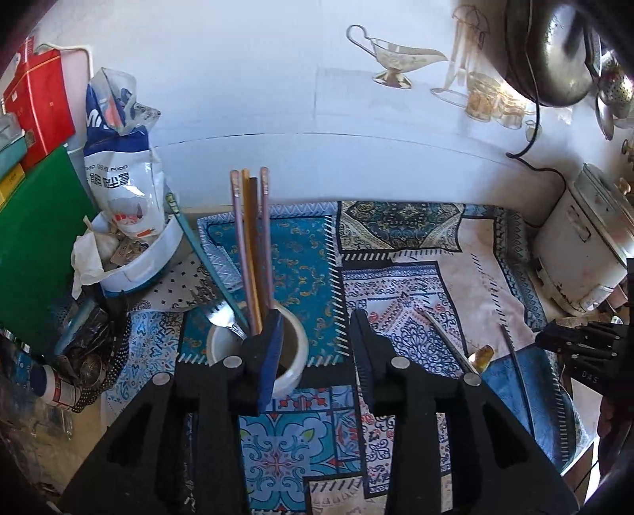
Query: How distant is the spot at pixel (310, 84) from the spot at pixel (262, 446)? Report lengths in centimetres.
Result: Roughly 43.6cm.
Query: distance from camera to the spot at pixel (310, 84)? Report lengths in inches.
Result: I'd say 9.9in.
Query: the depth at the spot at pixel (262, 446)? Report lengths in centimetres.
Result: The depth is 20.8cm.
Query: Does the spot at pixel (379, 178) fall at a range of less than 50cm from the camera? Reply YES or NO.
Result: YES
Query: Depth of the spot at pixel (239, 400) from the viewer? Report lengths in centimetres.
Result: Maybe 6.3cm.
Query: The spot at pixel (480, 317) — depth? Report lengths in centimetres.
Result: That's 32.0cm.
